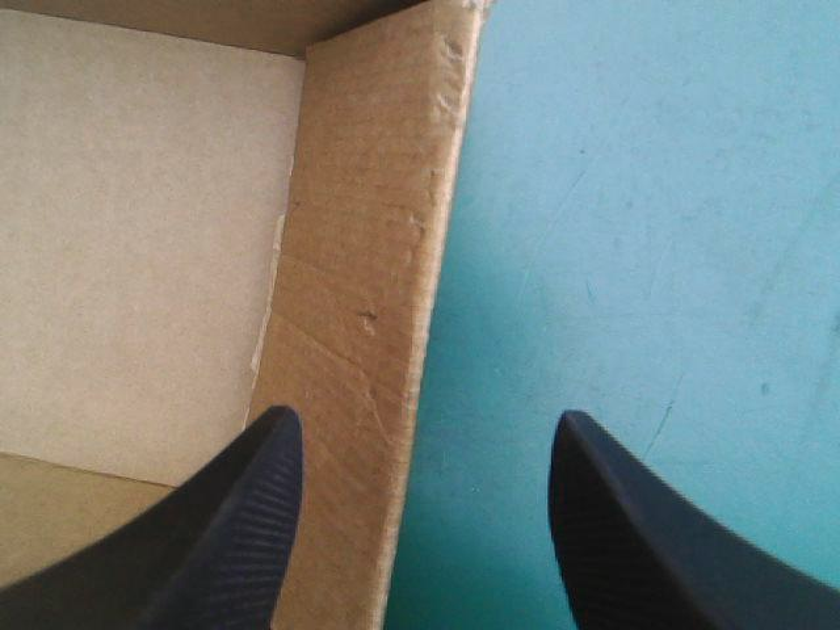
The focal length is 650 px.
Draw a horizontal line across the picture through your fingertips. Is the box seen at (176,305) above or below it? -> above
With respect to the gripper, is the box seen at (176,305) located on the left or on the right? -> left
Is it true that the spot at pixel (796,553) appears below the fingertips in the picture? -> yes
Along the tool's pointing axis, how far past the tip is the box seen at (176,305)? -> 13.0 cm
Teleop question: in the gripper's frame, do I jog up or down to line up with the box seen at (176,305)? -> down
